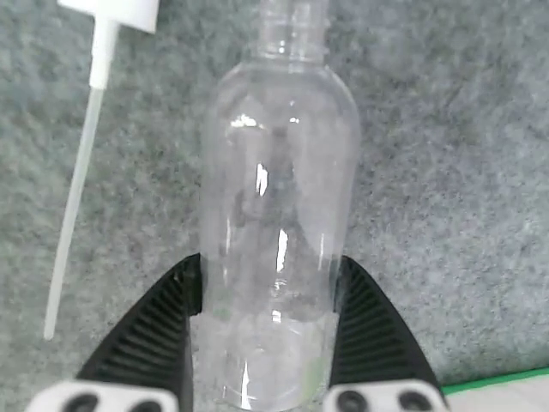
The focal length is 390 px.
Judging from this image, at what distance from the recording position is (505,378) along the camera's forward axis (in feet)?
0.60

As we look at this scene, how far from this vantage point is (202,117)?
13.0 centimetres

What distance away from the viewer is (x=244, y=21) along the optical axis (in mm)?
122

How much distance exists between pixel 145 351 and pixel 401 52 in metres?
0.12

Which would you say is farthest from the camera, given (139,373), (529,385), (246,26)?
(529,385)

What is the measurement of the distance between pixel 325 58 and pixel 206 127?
4.6 centimetres

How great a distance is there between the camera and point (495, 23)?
0.438 ft

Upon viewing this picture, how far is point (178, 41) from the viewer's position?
12.2 cm

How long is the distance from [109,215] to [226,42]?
71 mm

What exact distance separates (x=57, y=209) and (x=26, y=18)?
0.06 m

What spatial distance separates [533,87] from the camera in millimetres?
143

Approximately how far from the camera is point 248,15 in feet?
0.40

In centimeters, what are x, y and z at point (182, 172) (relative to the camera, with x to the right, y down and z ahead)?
(-3.5, -1.2, 13.5)

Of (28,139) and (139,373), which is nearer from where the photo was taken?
(139,373)

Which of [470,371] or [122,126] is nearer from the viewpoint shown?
[122,126]

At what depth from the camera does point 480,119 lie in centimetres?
14.4

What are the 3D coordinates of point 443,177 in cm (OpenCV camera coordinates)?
(6.3, -1.2, 15.0)
